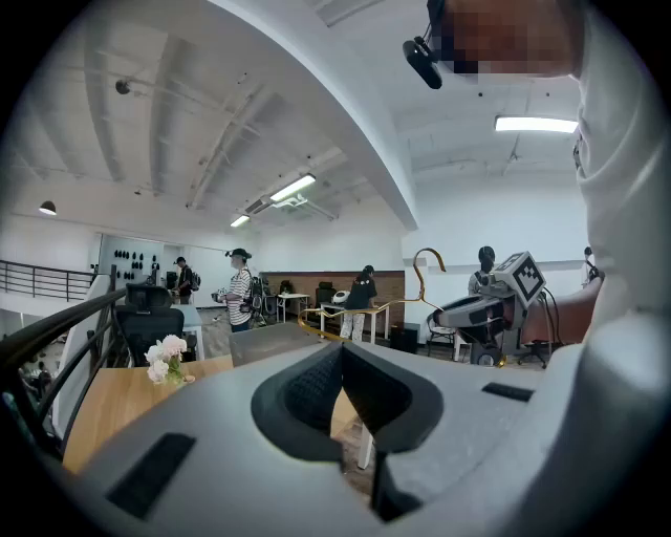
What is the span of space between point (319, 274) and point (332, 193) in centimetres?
206.2

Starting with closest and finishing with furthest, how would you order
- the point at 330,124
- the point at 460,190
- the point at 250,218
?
1. the point at 330,124
2. the point at 460,190
3. the point at 250,218

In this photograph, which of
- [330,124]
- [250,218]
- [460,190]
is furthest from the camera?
[250,218]

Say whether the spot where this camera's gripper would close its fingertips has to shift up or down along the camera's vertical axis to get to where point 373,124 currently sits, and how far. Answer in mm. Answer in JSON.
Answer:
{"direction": "up", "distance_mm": 1226}

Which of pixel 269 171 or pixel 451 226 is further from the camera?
pixel 269 171

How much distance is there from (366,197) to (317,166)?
143.3 centimetres

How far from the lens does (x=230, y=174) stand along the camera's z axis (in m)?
2.85

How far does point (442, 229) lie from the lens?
8.162ft

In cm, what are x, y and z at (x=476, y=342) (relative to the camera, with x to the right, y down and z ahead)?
(25.2, 13.9, 21.6)

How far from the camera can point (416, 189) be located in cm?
274.5

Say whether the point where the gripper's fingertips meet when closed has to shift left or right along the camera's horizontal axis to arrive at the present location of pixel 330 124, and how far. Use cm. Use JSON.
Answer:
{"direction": "left", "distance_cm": 5.0}

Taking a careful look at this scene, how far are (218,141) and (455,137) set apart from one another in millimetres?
3687

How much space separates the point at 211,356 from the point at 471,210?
16.235 ft

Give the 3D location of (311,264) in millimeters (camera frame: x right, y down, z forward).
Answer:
(-710, -33, 4311)

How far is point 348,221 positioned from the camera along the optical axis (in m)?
3.79

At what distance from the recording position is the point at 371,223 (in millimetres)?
3461

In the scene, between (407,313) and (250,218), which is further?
(250,218)

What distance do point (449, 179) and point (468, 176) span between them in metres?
0.37

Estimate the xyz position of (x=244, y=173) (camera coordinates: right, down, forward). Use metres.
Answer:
(-2.016, -2.011, 2.862)

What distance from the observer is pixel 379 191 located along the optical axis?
1.53 m

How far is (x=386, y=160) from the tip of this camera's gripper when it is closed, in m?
1.47

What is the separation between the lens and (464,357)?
1897 mm

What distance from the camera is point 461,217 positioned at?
230.8 centimetres

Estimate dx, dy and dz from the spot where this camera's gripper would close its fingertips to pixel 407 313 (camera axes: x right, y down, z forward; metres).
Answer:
(1.294, 0.830, 2.648)

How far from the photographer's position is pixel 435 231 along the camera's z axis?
8.384ft

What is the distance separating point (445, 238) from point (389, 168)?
1935mm

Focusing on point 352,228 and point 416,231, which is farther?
point 352,228
